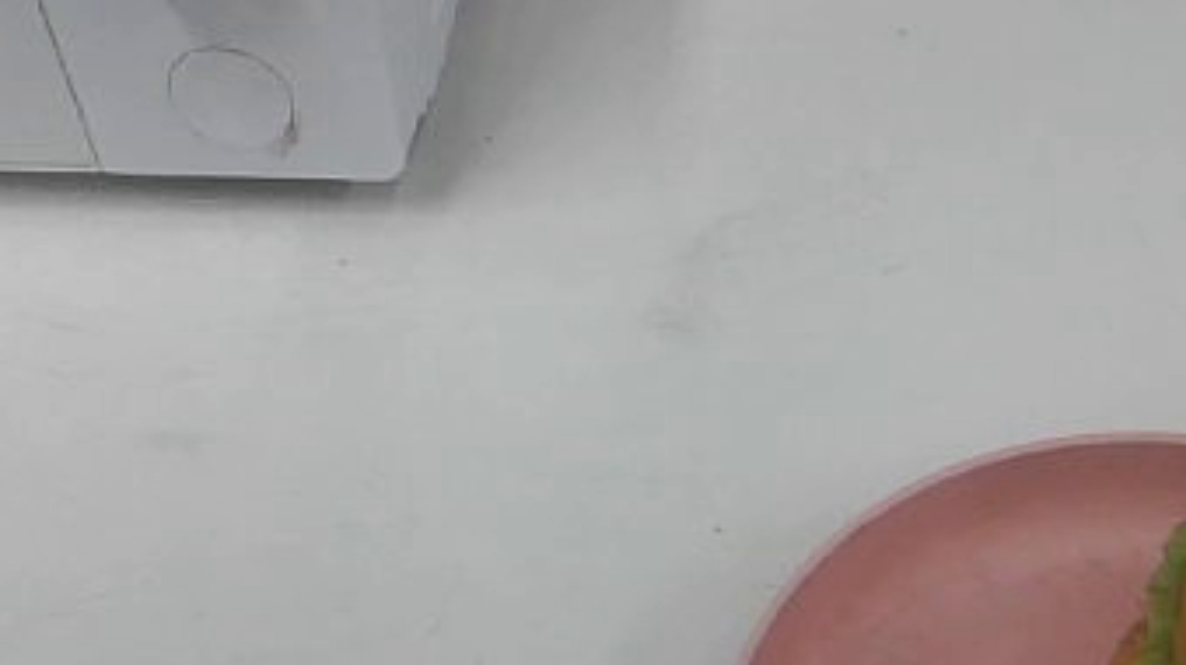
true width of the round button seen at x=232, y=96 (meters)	0.035
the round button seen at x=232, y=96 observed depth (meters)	0.503
